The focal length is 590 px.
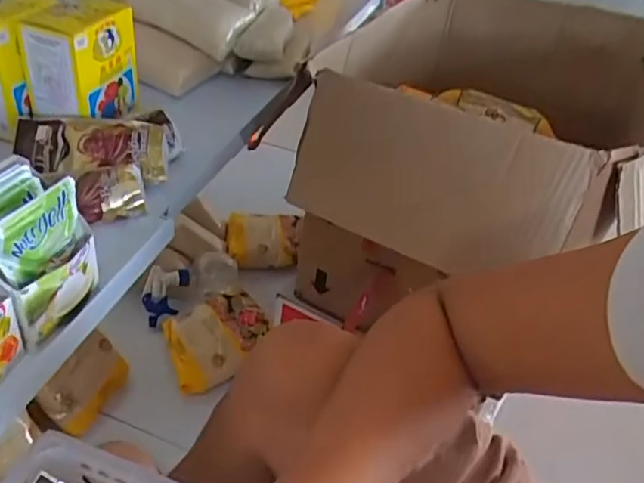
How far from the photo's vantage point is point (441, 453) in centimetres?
41.3

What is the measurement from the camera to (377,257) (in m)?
0.729

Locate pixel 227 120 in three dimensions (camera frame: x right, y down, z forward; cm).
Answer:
(-14.1, -17.9, 86.7)

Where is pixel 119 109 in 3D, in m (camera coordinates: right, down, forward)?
(-0.247, -0.161, 0.700)

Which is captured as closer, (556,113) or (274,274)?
(556,113)

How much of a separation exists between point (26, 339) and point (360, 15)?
864 mm

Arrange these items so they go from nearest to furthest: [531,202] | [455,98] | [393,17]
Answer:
[531,202] < [393,17] < [455,98]

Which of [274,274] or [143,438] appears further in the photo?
[274,274]

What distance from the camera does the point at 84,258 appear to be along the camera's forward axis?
46.1cm

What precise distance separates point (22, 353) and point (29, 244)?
0.086 m

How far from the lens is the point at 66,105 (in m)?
0.646

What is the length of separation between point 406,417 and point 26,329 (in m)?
0.286

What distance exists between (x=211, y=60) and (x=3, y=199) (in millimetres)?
464

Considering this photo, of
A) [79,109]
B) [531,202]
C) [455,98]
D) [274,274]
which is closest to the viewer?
[531,202]

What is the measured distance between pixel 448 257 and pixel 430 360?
235mm

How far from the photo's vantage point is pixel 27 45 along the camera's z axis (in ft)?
1.999

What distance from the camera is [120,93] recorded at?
2.277 ft

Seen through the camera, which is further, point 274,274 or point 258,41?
point 274,274

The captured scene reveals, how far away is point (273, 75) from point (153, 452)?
0.587 meters

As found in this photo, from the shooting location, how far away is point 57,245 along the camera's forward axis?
44.9cm

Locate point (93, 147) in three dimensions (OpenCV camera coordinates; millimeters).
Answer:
(-244, -101, 610)

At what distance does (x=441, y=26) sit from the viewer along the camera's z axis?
958 millimetres

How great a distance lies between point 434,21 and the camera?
0.946 meters
